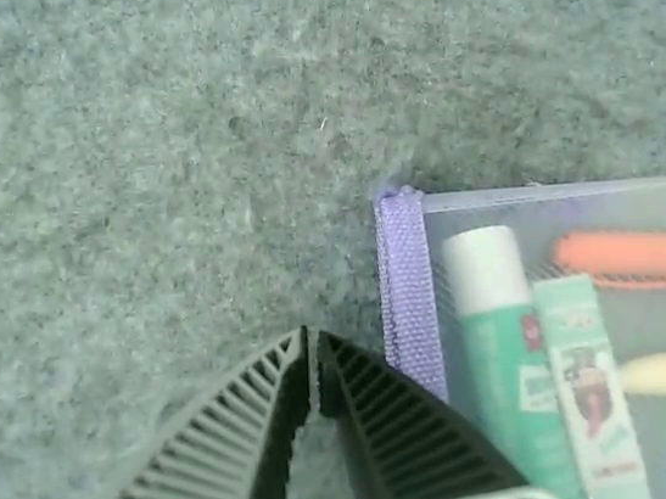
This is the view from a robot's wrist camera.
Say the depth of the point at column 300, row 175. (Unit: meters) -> Approximately 0.166 meters.
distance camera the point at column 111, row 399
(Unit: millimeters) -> The point at column 111, row 399 sits about 149 millimeters away.
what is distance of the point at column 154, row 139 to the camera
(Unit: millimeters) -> Maybe 169 millimeters.
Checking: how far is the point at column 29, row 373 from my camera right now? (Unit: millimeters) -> Around 151 millimeters.
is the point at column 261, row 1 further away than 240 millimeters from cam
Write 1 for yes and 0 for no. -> 0
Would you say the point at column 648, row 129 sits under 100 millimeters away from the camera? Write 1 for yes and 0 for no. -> 0
